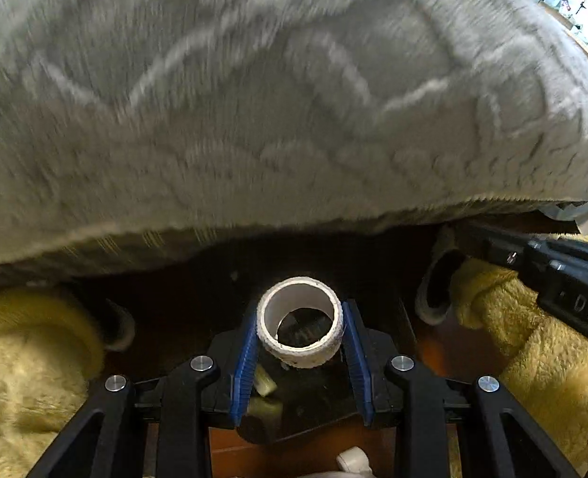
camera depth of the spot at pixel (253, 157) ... 11 cm
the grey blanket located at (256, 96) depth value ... 9 cm
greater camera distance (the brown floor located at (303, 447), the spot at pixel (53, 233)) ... the brown floor located at (303, 447)
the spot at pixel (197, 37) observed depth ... 7 cm
